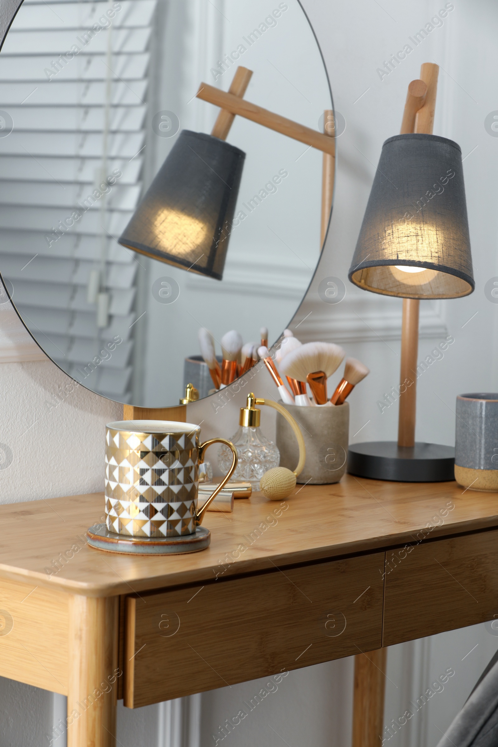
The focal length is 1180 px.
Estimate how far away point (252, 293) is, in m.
1.25
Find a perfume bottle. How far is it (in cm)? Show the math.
Pixel: (250, 448)
Edges: (250, 394), (252, 488)
Size in pixels = √((252 - 250)² + (488 - 394)²) = 94 px
Actual size ≈ 9.7 cm
Depth = focal length · actual size / size in pixels = 1180 · 9.7 / 94 = 121.8 cm
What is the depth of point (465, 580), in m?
1.11
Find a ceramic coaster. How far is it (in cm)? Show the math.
Pixel: (148, 543)
Edges: (86, 538), (209, 543)
Size in pixels = √((209 - 86)² + (543 - 538)²) = 123 px
Actual size ≈ 10.0 cm
Depth = focal length · actual size / size in pixels = 1180 · 10.0 / 123 = 95.9 cm
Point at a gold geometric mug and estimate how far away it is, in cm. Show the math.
Pixel: (154, 477)
Edges: (145, 536), (165, 420)
Size in pixels = √((165 - 145)² + (536 - 420)²) = 118 px
Actual size ≈ 9.5 cm
Depth = focal length · actual size / size in pixels = 1180 · 9.5 / 118 = 95.0 cm
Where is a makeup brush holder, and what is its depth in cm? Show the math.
Pixel: (317, 442)
Edges: (313, 407), (319, 484)
Size in pixels = √((319 - 313)² + (484 - 407)²) = 77 px
Actual size ≈ 8.0 cm
Depth = focal length · actual size / size in pixels = 1180 · 8.0 / 77 = 122.6 cm
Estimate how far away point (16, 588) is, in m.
0.94
